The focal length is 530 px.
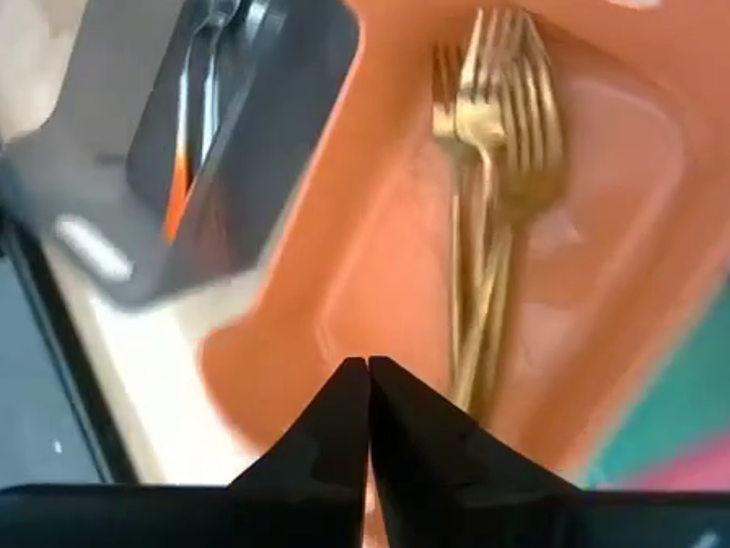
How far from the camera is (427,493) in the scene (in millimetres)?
66

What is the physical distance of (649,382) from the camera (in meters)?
0.222

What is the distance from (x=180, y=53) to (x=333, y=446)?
11.77 inches

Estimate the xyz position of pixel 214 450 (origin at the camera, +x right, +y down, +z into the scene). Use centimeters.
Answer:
(-9.7, 11.4, 32.9)

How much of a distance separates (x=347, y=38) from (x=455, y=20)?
0.069m

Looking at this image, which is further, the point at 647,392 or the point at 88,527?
the point at 647,392

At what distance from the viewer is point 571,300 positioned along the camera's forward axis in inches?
8.94

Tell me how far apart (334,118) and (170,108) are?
143 mm

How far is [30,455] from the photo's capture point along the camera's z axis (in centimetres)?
188.2

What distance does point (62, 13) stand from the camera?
13.93 inches

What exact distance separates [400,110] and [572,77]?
72 mm

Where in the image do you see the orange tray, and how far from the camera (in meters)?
(636, 232), 0.213 meters

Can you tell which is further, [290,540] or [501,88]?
[501,88]

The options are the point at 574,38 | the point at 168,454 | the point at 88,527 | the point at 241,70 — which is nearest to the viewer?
the point at 88,527

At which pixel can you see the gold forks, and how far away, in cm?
[492,150], 23.0 cm

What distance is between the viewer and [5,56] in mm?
385

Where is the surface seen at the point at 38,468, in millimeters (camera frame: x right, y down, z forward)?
(-1242, 741, 1865)

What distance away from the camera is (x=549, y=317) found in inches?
9.14

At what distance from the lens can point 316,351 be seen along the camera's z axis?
0.912ft
